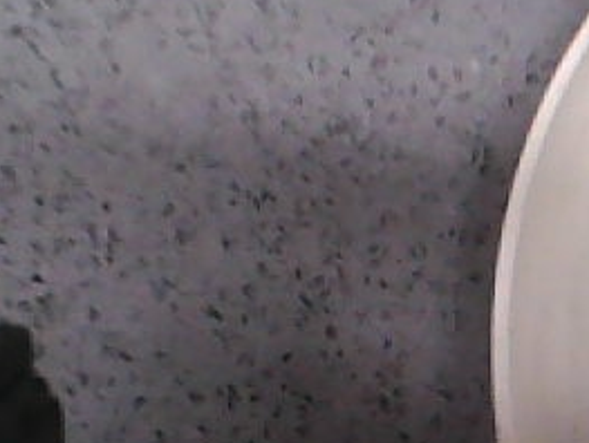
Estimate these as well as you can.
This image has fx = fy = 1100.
**Say the depth of the spot at pixel x=164, y=435. Reply in plain English.**
I'd say 211 mm.

**The spot at pixel x=157, y=312 to the spot at pixel x=164, y=435, how far? Reply in plain English.**
Straight line: 23 mm.

**Find the distance between the spot at pixel x=500, y=218 and the spot at pixel x=339, y=45. Reply in plain English.**
The distance is about 49 mm.

**What's the distance from my viewpoint to the spot at pixel x=500, y=218? Reply in plain English.**
Roughly 215 mm from the viewpoint.

**Is the spot at pixel x=379, y=191 less than 100 mm away from where the picture was taken?**
no

**Between the spot at pixel x=460, y=27 and the spot at pixel x=379, y=191, what's the distance? Reply in plain English.**
~39 mm

**I want to know how far the spot at pixel x=460, y=27 is from the camera. Reply in plain English.**
Approximately 225 mm.

